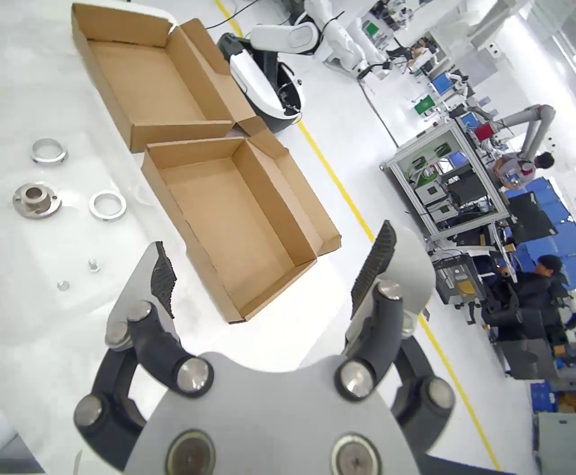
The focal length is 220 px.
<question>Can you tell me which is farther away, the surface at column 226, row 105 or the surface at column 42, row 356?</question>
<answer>the surface at column 226, row 105</answer>
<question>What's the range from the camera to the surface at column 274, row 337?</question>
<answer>16.3 inches</answer>
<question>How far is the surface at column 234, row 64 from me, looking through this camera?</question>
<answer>53.5 inches</answer>
